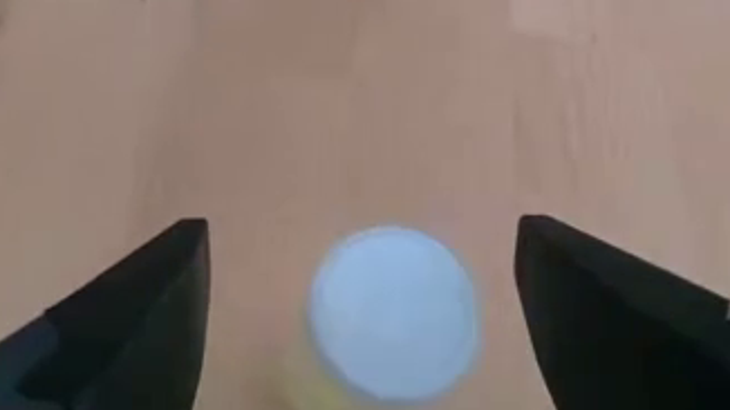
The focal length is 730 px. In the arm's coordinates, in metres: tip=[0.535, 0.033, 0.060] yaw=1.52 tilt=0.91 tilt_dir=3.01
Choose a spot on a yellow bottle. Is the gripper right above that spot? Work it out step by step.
Yellow bottle: pixel (384, 323)
Spot straight below the gripper: (382, 252)
Gap right in the image ≈ 0.000 m
Gap up in the image ≈ -0.011 m
Image right, in the arm's axes = (cos(yaw), sin(yaw)) = (cos(1.52), sin(1.52)) = (0.051, 0.999)
Image up, in the arm's axes = (-sin(yaw), cos(yaw)) = (-0.999, 0.051)
Move = gap right × image right + gap up × image up = 0.000 × (0.051, 0.999) + (-0.011) × (-0.999, 0.051) = (0.011, -0.001) m
Target = tip + move = (0.535, 0.033) + (0.011, -0.001) = (0.546, 0.032) m
Length of the move = √(0.011² + (-0.001)²) = 0.011 m
Lined up (within 0.02 m)? 0.011 < 0.02, so yes
